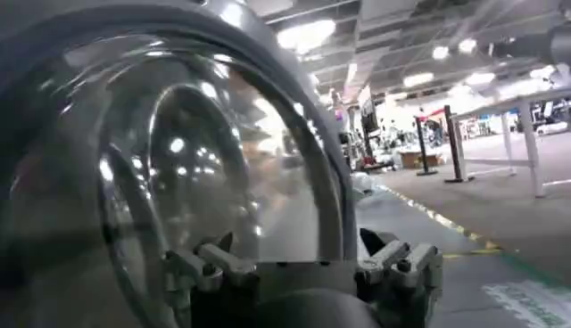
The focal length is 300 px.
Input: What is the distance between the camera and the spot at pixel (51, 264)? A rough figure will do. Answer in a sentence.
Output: I'd estimate 0.23 m.
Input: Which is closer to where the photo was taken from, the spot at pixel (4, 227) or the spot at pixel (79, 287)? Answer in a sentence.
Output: The spot at pixel (4, 227) is nearer the lens.
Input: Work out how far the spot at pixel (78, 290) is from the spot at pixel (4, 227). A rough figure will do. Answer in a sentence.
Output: They're about 0.07 m apart.
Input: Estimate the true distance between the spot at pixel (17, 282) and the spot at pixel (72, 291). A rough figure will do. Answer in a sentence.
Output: It's about 0.04 m.
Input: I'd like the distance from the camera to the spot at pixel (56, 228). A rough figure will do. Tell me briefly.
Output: 0.23 m.
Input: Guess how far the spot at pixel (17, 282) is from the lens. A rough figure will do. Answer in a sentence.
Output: It's about 0.21 m away.
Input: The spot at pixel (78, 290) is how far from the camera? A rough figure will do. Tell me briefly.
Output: Estimated at 0.24 m.
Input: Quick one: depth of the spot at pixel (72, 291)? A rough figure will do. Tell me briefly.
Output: 0.24 m.
